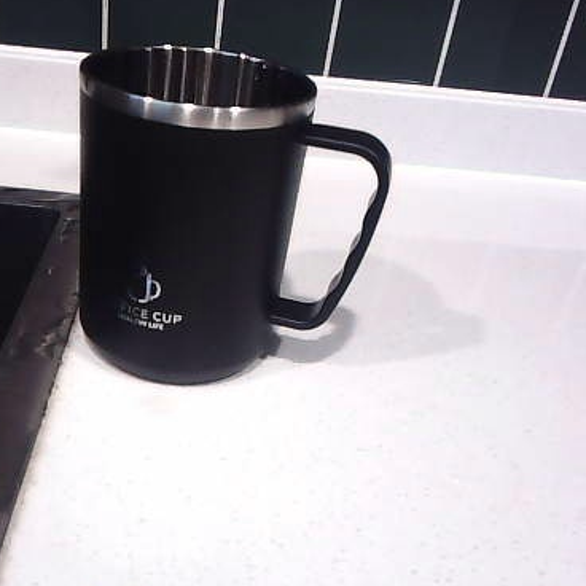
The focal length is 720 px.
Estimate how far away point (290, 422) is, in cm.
27.3
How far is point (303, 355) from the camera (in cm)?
31.3
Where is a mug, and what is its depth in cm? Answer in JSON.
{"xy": [196, 220], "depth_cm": 24.6}
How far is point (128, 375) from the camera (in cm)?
29.0
